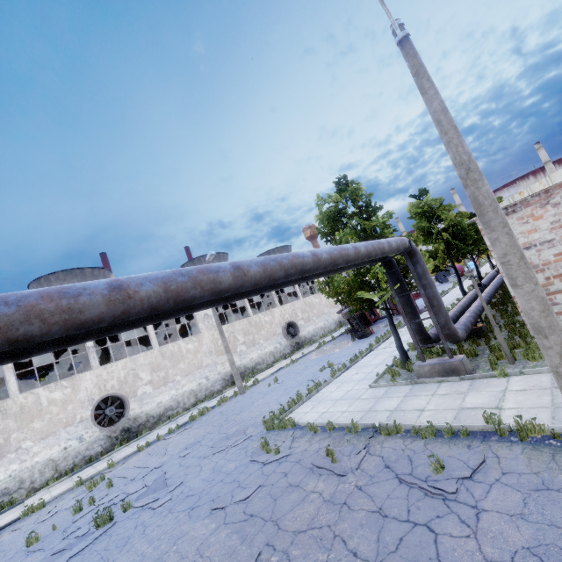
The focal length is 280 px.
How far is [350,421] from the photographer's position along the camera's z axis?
380 inches

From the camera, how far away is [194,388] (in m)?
22.8

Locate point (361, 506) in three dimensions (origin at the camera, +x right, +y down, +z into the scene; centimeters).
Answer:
(163, 458, 571)

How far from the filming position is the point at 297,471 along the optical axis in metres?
7.82

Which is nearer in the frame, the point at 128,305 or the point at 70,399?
the point at 128,305

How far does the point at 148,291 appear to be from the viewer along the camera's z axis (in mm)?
3697

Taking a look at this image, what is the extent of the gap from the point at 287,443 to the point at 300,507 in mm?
3416

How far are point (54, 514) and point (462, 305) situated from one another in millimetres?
21289

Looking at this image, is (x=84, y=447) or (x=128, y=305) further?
(x=84, y=447)

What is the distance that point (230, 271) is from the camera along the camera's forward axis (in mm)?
4668

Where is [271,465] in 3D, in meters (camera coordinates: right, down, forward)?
(-0.28, 5.71, 8.68)

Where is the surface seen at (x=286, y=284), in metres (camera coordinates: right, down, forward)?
(0.15, 0.10, 7.15)

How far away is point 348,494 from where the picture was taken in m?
6.18

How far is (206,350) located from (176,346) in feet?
8.72

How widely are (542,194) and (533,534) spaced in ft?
33.2

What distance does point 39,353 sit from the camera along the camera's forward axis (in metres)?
3.73

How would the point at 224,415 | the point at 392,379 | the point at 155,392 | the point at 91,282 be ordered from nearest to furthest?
the point at 91,282 → the point at 392,379 → the point at 224,415 → the point at 155,392

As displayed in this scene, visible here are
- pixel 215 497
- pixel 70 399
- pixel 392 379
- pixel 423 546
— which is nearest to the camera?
pixel 423 546

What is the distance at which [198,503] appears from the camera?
8141 mm

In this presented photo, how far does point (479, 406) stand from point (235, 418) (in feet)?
37.8

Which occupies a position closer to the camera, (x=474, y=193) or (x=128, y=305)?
(x=128, y=305)

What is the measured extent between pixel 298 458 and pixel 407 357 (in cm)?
677

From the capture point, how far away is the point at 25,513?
12.4 metres
